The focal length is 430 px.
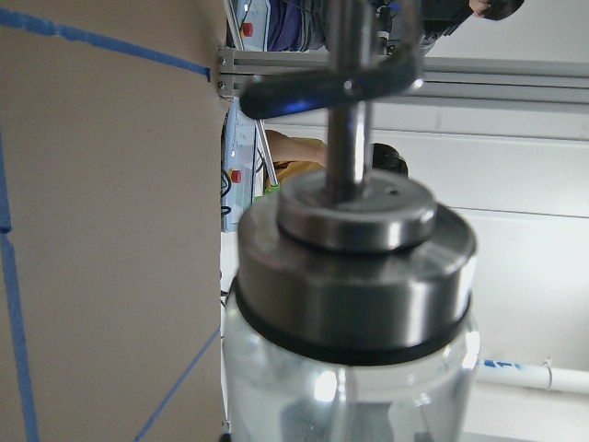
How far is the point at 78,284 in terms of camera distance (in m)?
0.343

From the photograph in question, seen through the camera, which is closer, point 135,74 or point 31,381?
point 31,381

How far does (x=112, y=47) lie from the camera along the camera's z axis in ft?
1.181

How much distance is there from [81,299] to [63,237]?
0.059m

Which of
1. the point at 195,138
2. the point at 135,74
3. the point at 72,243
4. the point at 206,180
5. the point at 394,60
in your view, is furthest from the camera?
the point at 206,180

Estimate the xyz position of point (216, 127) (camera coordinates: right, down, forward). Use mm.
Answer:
(-115, -134, 620)

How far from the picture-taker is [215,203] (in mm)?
645

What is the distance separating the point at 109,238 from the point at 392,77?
0.286 meters

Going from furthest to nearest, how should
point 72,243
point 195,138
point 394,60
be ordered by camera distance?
point 195,138
point 72,243
point 394,60

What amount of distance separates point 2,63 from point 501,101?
525 millimetres

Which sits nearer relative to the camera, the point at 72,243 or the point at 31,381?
the point at 31,381

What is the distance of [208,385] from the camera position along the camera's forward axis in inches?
26.76

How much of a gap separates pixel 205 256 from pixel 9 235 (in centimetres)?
35.6

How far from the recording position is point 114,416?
1.351ft

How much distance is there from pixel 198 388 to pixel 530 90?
24.11 inches

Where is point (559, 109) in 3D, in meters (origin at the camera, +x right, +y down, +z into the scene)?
(0.324, -0.136, 0.522)

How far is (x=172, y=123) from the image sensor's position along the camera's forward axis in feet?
1.580

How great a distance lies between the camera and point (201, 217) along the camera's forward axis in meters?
0.591

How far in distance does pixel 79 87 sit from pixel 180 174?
0.198 meters

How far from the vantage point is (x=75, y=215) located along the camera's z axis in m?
0.332

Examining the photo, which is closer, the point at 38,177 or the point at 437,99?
the point at 38,177

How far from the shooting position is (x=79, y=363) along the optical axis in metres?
0.352

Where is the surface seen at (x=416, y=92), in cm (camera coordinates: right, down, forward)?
(15.7, -16.5, 55.4)
